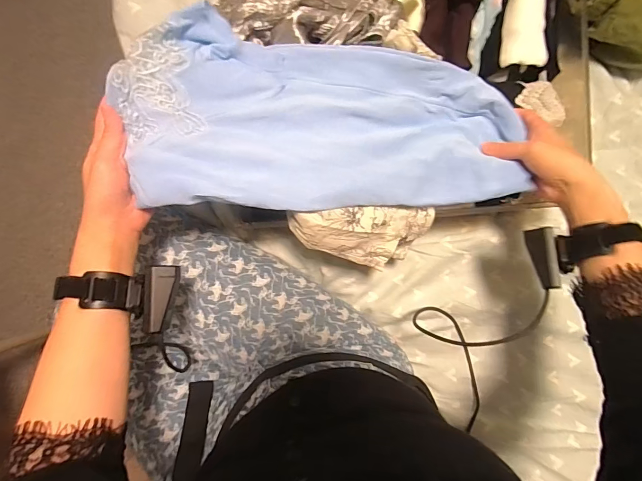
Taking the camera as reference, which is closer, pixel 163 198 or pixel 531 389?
pixel 163 198

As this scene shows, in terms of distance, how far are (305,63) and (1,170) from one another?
1.413 m

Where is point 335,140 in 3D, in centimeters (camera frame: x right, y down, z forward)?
(1.7, -11.1, 41.0)

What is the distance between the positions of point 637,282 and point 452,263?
10.25 inches

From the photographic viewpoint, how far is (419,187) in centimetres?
43.5

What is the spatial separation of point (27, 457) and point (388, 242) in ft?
1.281

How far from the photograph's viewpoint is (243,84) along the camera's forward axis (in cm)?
39.3

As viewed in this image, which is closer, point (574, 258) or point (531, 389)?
point (574, 258)

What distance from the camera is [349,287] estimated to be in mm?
598

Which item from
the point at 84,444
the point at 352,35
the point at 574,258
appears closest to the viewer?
the point at 84,444

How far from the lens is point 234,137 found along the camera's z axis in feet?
1.258

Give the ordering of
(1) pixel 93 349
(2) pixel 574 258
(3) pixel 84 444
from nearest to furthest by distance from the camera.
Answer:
(3) pixel 84 444 → (1) pixel 93 349 → (2) pixel 574 258

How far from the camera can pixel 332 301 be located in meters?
0.547

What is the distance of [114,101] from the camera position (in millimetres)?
361

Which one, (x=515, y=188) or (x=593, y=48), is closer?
(x=515, y=188)

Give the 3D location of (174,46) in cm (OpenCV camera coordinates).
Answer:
(-15.1, -20.0, 38.1)

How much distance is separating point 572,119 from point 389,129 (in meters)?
0.262

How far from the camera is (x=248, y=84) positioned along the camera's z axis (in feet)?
1.298

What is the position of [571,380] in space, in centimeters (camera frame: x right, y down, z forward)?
(39.4, 22.0, 57.9)

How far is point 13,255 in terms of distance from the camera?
134.1 centimetres

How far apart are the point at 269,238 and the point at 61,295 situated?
11.59 inches

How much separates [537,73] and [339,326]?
0.456 meters

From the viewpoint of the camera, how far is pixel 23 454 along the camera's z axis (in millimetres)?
289
